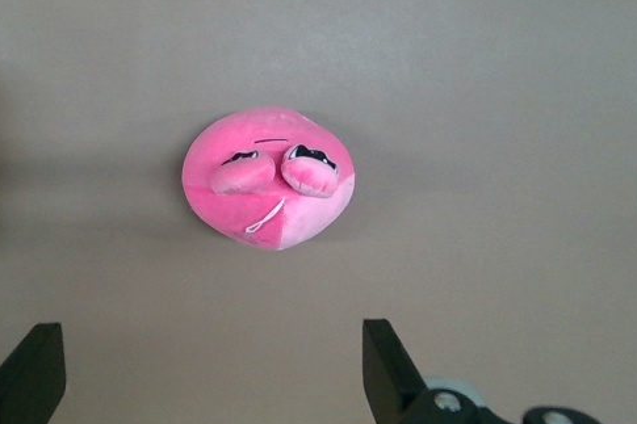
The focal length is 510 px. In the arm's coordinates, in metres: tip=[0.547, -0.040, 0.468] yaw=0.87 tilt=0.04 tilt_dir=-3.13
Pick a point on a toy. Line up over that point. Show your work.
Toy: at (268, 176)
Where the gripper would land: (240, 183)
Offset right in the picture ~ 0.025 m
Offset up in the picture ~ 0.006 m
Picture right, in the arm's axes = (cos(yaw), sin(yaw)) = (cos(0.87), sin(0.87)) = (0.645, 0.764)
Picture up, in the arm's axes = (-sin(yaw), cos(yaw)) = (-0.764, 0.645)
Move = offset right * picture right + offset up * picture up = 0.025 * (0.645, 0.764) + 0.006 * (-0.764, 0.645) = (0.012, 0.023) m
Goal = tip + move = (0.547, -0.040) + (0.012, 0.023) = (0.559, -0.017) m
Distance to move = sqrt(0.012**2 + 0.023**2) = 0.026 m
Already lined up (within 0.02 m)? 0.026 >= 0.02, so no
